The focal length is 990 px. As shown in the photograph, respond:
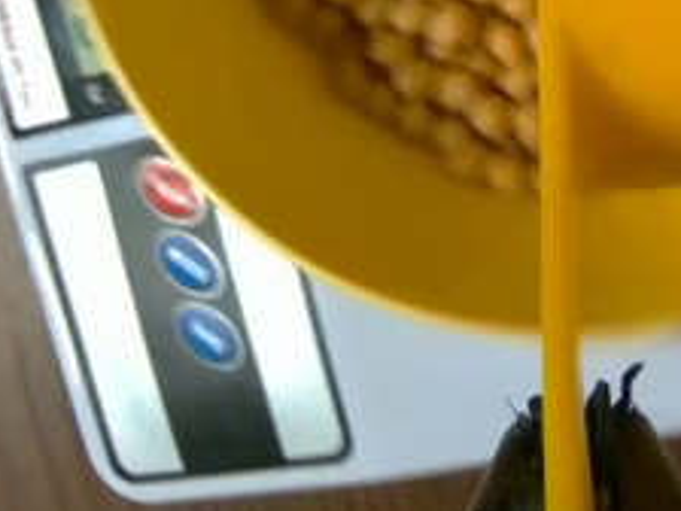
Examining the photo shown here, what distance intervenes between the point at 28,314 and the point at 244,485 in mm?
66

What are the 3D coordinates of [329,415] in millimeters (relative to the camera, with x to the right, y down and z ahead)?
(-1, 30, 198)

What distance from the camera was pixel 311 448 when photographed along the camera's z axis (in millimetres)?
202

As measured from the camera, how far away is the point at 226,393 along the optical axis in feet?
0.678

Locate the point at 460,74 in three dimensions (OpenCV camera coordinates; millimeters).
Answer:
(17, -25, 135)

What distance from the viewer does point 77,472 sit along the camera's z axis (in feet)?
0.810

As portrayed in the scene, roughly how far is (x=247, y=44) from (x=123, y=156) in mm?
71

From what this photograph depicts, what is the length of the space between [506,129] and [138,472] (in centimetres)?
12.4

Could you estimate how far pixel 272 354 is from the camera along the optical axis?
20.0cm

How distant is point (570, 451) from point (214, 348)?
13.5 centimetres

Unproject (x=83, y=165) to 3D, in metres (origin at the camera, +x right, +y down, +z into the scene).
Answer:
(-0.049, -0.018, 0.207)

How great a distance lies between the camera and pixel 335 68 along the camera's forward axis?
14.1 cm

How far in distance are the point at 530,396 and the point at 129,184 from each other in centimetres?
8.8

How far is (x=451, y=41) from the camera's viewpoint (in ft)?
0.436

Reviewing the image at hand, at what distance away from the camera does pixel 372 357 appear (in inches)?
7.52

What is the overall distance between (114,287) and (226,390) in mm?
31

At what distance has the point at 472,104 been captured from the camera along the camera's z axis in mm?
134

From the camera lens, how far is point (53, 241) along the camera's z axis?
0.215 meters
